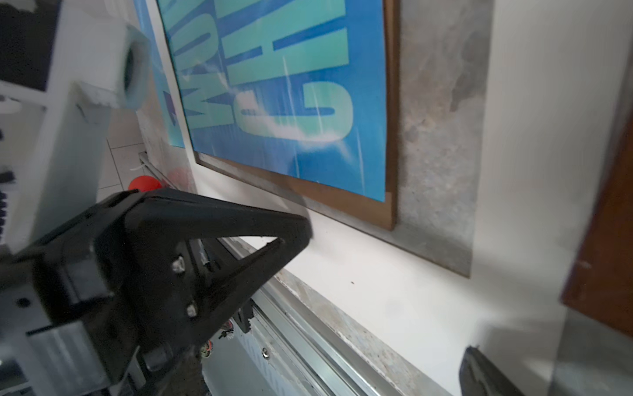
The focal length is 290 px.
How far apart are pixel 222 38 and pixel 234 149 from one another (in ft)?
0.213

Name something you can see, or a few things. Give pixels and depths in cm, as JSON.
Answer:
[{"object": "cream mat", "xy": [382, 276], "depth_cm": 12.5}]

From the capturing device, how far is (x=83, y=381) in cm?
10.4

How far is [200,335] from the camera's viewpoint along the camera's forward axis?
0.448ft

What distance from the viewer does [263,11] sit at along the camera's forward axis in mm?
134

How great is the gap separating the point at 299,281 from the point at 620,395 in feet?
0.494

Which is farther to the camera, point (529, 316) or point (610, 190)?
point (529, 316)

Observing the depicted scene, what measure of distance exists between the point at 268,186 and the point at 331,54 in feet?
0.309

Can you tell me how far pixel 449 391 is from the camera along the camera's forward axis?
113mm

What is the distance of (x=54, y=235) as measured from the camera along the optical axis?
116 millimetres

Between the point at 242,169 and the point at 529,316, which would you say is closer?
the point at 529,316

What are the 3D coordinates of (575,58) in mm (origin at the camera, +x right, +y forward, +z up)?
(53, 57, 27)

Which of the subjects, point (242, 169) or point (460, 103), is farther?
point (242, 169)

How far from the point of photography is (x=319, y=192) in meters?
0.142

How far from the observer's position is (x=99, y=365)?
0.103m

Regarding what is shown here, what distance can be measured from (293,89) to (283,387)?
235 millimetres

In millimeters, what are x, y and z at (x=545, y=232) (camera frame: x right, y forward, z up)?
(57, 70, -8)

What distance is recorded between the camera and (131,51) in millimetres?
120
